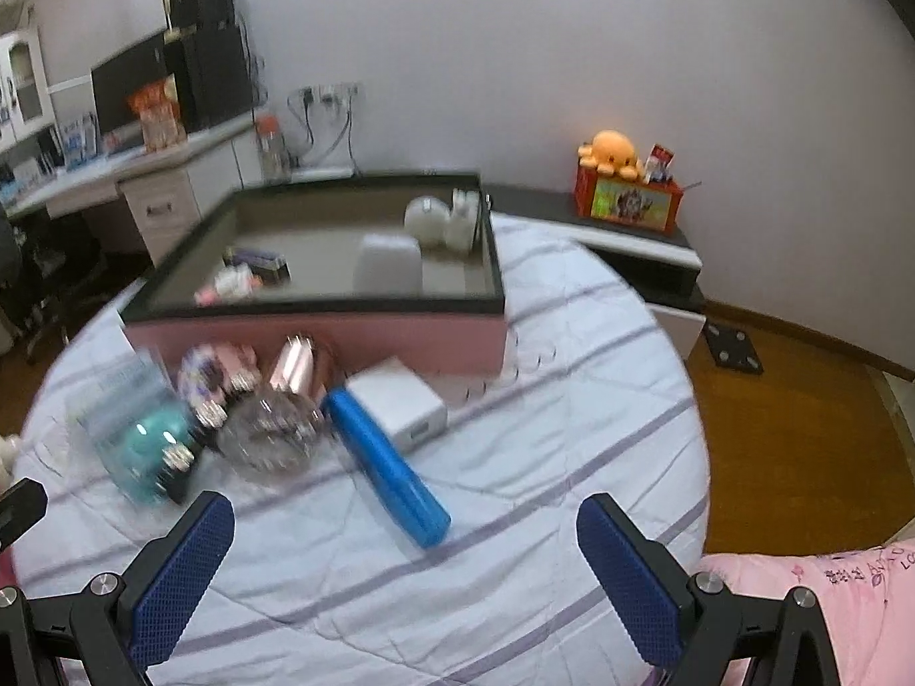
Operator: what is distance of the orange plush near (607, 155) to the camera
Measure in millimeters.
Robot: 954 millimeters
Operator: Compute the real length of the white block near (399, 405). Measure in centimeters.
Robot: 5.3 centimeters
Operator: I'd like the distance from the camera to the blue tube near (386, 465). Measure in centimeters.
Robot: 20.0 centimeters
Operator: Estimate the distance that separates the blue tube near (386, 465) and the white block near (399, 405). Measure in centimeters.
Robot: 4.0 centimeters
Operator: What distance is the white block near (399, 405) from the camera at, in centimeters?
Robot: 22.8 centimeters
